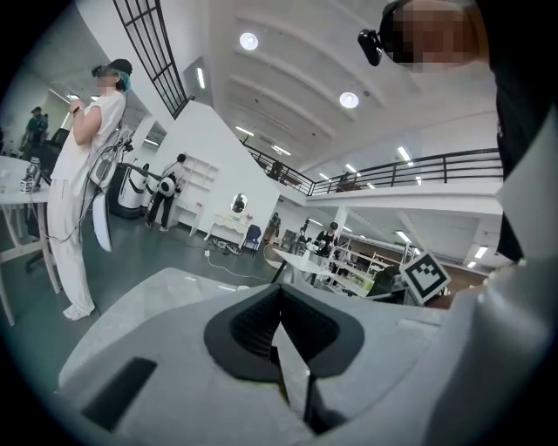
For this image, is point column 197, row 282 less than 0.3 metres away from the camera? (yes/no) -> No
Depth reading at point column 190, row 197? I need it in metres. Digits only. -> 3.23
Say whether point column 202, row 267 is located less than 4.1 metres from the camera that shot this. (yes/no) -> Yes
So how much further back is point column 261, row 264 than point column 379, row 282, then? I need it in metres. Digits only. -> 1.85
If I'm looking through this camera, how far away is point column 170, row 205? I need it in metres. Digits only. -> 2.42
